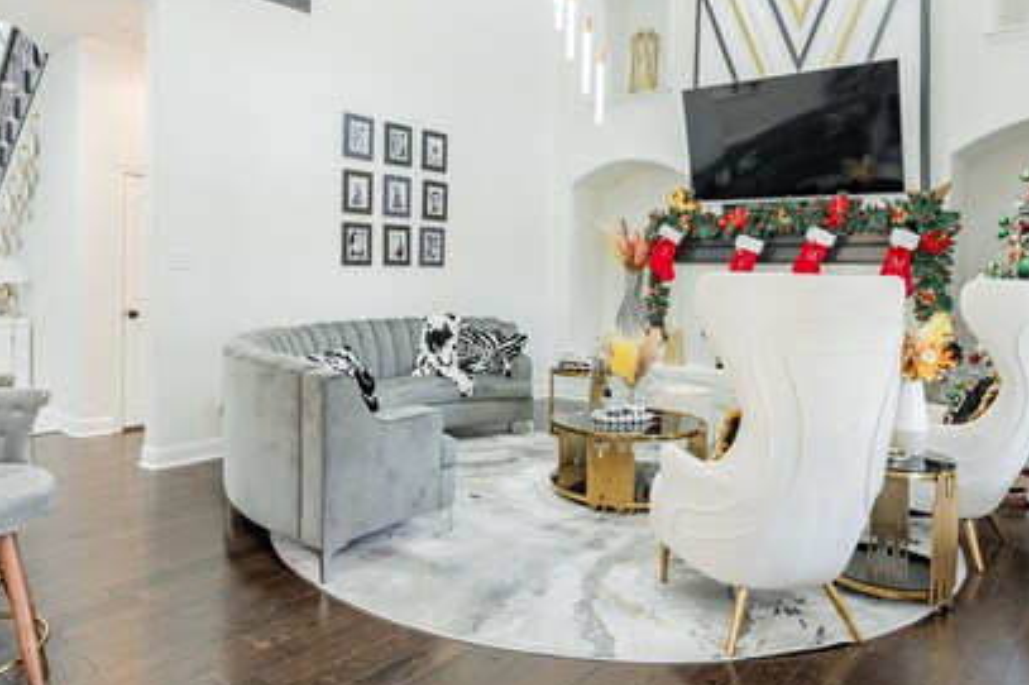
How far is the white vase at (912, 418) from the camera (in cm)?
316.0
